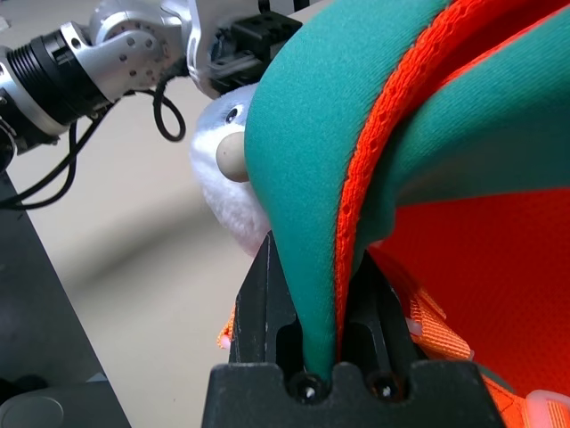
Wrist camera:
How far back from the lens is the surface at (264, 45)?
21.5 centimeters

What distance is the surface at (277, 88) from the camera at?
8.2 centimeters

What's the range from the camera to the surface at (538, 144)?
6.8 centimeters

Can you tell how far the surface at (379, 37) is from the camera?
6.6 centimeters

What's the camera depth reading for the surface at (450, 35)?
6.2 centimeters

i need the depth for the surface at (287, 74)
8.0 centimeters

